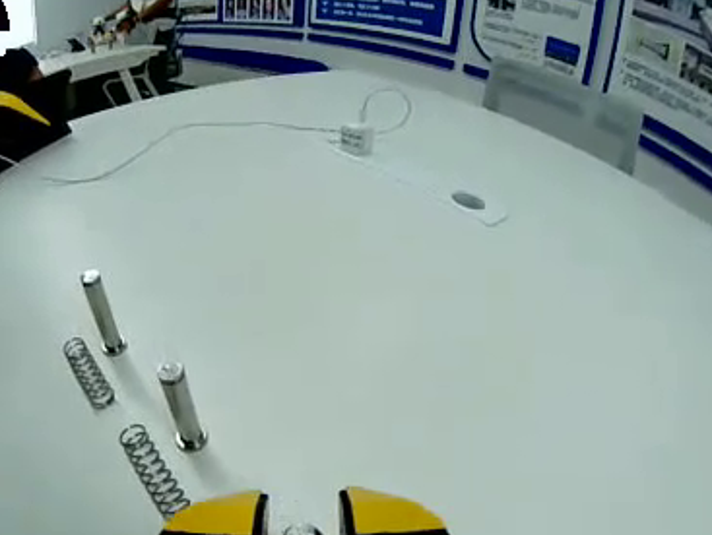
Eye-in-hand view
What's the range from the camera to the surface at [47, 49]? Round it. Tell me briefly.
Relative to the camera, the surface at [47, 49] sits at a depth of 10 ft.

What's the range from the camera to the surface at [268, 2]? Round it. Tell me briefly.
Relative to the camera, the surface at [268, 2] sits at a depth of 9 ft.

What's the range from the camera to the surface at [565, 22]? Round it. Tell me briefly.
Relative to the camera, the surface at [565, 22] sits at a depth of 5 ft.

